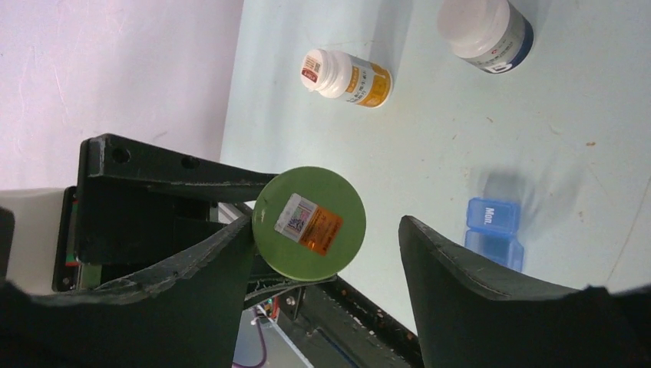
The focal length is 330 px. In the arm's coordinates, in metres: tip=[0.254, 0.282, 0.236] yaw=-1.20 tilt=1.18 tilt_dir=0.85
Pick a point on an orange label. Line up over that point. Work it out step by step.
Orange label: at (326, 222)
Where the gripper would land: (327, 223)
Error right in the image ~ 0.008 m
Error up in the image ~ 0.000 m
Image right, in the arm's axes = (cos(yaw), sin(yaw)) = (cos(-1.20), sin(-1.20)) = (0.362, -0.932)
Image up, in the arm's axes = (-sin(yaw), cos(yaw)) = (0.932, 0.362)
Move = error right * image right + error up * image up = 0.008 * (0.362, -0.932) + 0.000 * (0.932, 0.362) = (0.003, -0.007) m
Target = tip + move = (0.254, 0.282) + (0.003, -0.007) = (0.257, 0.275) m
Length of the move = sqrt(0.003**2 + (-0.007)**2) = 0.008 m
Lined up already (within 0.02 m)? 0.008 < 0.02, so yes
